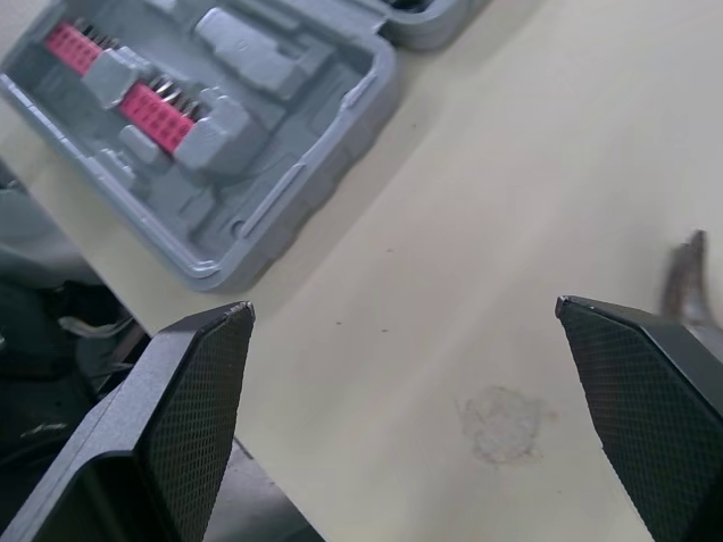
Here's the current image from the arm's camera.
Between the point at <335, 76> and the point at <380, 401>, the greater distance from the camera belongs to the point at <335, 76>.
The scene depth at the point at <200, 341> is 7.4 cm.
The point at <48, 198> sits 23.1 cm from the camera.
Depth-wise, the point at <258, 58> exceeds the point at <343, 468> by 3.5 cm.
The distance from the camera to the point at <83, 92> is 22.7 cm.
The distance separating the point at <200, 341> and the point at <258, 58> is roughly 15.3 cm.
